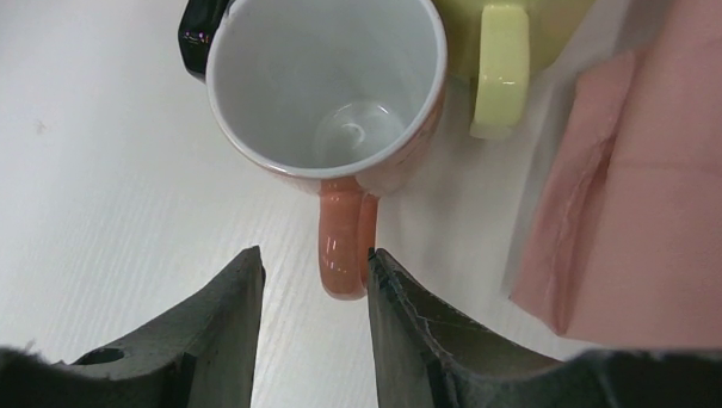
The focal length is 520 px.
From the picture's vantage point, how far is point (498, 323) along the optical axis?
244 mm

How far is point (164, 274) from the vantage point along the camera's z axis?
271mm

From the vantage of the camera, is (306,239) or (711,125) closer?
(711,125)

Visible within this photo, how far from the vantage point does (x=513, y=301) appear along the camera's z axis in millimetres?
230

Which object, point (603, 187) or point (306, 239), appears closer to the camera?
point (603, 187)

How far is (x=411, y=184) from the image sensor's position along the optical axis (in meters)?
0.26

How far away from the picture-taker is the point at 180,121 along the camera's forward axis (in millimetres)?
289

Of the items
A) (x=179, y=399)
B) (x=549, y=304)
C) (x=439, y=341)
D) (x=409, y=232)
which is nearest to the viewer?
(x=179, y=399)

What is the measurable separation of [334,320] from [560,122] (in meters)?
0.15

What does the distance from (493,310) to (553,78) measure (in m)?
0.12

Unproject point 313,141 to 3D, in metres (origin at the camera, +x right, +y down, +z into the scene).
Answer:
(-0.025, -0.032, 0.264)

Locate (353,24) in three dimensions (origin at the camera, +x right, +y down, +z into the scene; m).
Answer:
(-0.003, -0.071, 0.204)

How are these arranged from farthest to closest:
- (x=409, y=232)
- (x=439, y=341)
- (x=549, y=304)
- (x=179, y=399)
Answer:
1. (x=409, y=232)
2. (x=549, y=304)
3. (x=439, y=341)
4. (x=179, y=399)

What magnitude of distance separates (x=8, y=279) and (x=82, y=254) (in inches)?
1.98

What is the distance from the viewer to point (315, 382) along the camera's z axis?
0.25m

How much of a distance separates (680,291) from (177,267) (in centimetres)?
22.8

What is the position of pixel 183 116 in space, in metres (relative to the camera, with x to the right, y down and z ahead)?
(-0.103, -0.051, 0.289)

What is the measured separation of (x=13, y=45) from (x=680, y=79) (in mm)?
370

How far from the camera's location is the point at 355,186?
0.579ft

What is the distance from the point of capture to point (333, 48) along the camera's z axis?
0.22 metres

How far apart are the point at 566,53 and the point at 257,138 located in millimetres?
168

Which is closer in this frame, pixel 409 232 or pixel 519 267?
pixel 519 267

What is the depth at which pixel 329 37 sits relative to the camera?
0.21 meters
